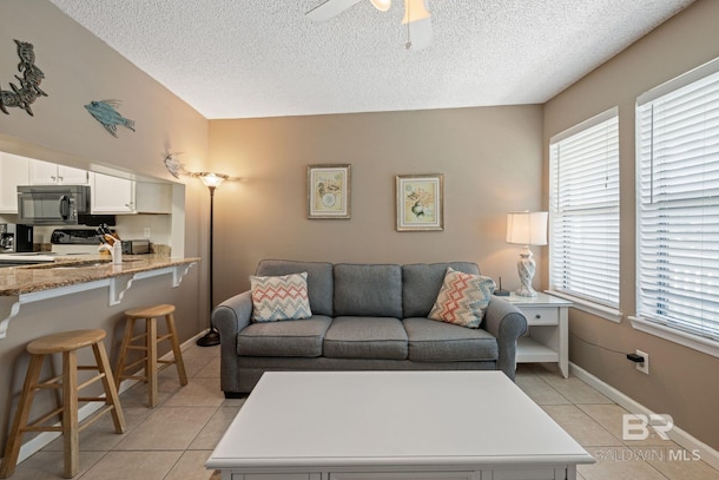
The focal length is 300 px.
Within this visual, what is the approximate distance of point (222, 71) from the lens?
247 centimetres

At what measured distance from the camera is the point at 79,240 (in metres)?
3.36

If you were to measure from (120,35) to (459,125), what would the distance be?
2.88 meters

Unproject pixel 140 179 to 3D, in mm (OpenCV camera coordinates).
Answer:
(-1996, -548, 2813)

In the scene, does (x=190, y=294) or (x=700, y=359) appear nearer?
(x=700, y=359)

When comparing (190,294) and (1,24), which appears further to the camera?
(190,294)

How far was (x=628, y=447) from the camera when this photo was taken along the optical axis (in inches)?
68.8

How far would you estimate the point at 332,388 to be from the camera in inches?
60.1

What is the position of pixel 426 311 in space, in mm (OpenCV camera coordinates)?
(613, 660, 2785)

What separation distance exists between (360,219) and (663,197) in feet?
7.78

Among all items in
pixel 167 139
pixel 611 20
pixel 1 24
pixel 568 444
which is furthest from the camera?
pixel 167 139

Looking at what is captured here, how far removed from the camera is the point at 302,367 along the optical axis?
2.25m

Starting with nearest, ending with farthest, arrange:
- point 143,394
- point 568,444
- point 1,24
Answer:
point 568,444 → point 1,24 → point 143,394

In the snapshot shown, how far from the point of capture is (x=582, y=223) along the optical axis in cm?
263

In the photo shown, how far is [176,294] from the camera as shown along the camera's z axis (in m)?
2.99

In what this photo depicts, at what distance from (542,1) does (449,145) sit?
153 centimetres

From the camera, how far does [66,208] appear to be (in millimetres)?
3027

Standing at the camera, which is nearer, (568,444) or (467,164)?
(568,444)

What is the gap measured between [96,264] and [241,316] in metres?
1.34

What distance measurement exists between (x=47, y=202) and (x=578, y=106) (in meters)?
5.06

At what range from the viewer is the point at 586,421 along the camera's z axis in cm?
198

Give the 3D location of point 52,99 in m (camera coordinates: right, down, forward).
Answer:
(-1.79, -0.82, 1.80)

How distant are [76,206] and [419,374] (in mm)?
3550
